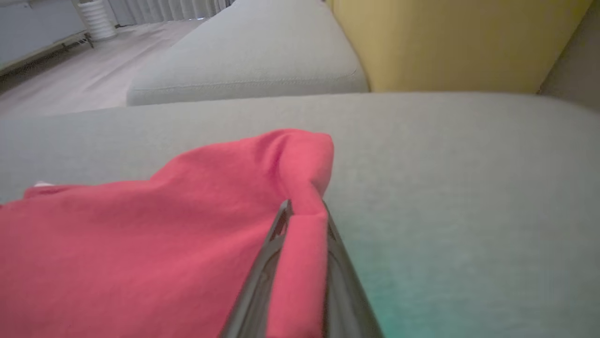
> How far off is pixel (123, 20) from whoever took this picture?
2993 mm
> Tell me the distance from the viewpoint to pixel (334, 53).
535 mm
> Which object lies further away from the lens, pixel (259, 201) or pixel (432, 39)?
pixel (432, 39)
> In this picture, how far from the camera is pixel (253, 207)?
109 mm
> Looking at this photo, what's the depth of pixel (394, 320)?
117 mm
> Please tell me the depth of pixel (405, 199) as seen from the camera.
169 mm
> Please determine how far apart pixel (432, 39) and pixel (334, 53) are.
225 mm
